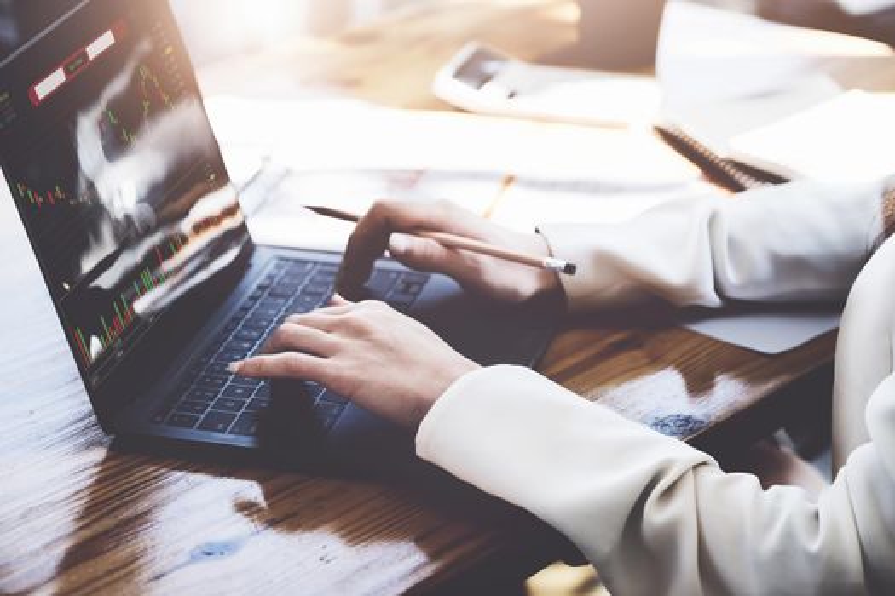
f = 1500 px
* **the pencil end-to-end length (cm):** 18.8
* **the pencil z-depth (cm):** 101.2
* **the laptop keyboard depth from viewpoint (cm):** 99.4
